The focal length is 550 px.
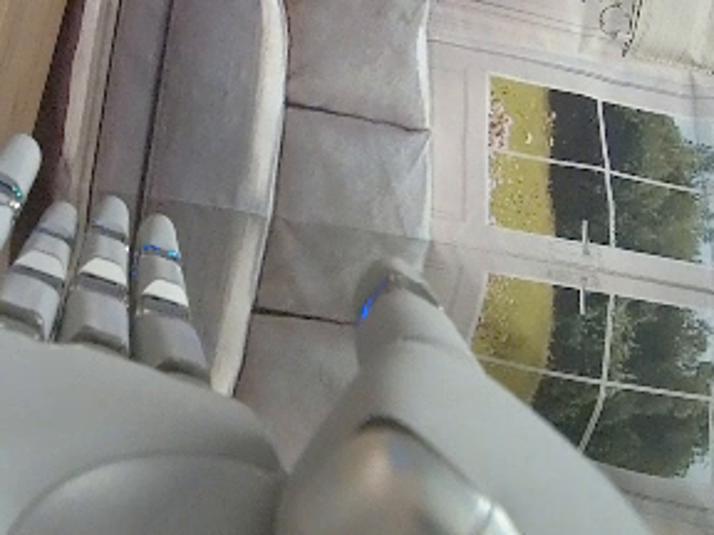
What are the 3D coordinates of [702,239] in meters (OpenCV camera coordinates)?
(0.343, -0.033, 0.709)

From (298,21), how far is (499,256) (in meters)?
0.298

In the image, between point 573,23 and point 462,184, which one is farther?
point 573,23

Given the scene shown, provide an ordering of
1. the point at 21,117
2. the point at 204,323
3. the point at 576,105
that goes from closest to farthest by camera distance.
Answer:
the point at 21,117, the point at 204,323, the point at 576,105

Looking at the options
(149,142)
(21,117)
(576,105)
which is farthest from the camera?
(576,105)

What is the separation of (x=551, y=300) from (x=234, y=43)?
15.54 inches

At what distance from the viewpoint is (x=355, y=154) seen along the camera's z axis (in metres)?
0.561

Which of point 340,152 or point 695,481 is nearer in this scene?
point 340,152

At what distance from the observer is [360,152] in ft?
1.847

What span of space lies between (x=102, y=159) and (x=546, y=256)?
0.451m

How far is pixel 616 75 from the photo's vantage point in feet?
2.329

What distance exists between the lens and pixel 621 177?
0.683 metres

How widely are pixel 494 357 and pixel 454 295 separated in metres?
0.075

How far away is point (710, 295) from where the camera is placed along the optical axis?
0.705 metres

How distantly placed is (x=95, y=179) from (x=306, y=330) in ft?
0.837

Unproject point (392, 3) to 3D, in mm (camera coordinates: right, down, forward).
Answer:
(35, -264, 612)

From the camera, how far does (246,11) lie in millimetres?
536

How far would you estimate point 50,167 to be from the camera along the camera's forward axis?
469 millimetres

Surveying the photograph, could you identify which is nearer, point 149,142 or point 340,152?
point 149,142

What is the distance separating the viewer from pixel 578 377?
2.118 ft

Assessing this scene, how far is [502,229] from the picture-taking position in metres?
0.615

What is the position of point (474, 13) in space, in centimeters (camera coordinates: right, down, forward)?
(12.1, -25.8, 64.6)

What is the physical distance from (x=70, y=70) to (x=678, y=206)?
2.129ft
